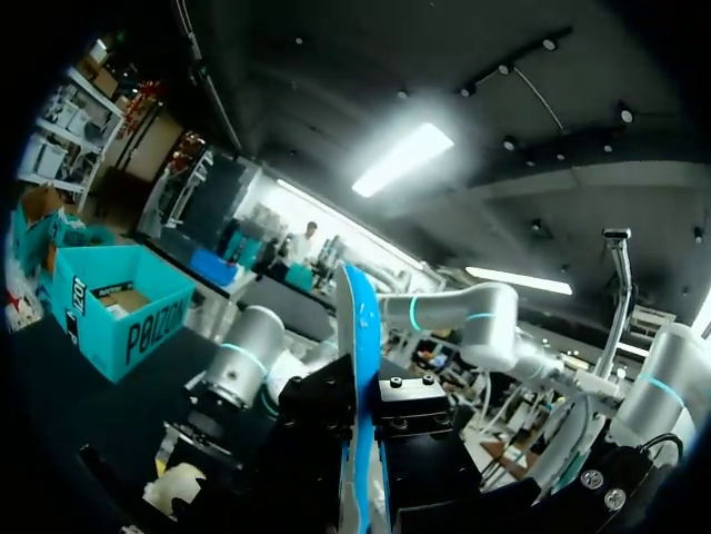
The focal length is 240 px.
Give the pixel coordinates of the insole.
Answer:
[359, 333]

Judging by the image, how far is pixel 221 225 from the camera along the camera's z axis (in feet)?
5.850

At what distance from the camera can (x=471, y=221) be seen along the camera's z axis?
9.455 feet

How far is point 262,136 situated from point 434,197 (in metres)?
2.835

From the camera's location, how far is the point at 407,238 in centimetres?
434.9

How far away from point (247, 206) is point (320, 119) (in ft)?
7.565

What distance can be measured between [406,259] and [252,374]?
14.301 feet

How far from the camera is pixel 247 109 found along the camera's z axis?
2.490m

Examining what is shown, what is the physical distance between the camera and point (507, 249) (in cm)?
299.6

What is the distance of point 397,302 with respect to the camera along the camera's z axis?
630 millimetres

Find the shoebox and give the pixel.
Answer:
(112, 307)

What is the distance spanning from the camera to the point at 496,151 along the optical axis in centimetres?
166.9

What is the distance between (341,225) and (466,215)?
91.86 inches

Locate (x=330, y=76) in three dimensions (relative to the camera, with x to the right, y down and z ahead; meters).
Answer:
(-0.296, -1.871, 1.638)

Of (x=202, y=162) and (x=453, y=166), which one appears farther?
(x=202, y=162)

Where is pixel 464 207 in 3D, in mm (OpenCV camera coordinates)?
(1292, -822, 2666)

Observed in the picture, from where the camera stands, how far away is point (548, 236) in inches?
86.26

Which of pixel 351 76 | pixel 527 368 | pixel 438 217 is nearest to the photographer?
pixel 527 368

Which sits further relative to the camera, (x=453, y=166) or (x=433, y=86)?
(x=453, y=166)
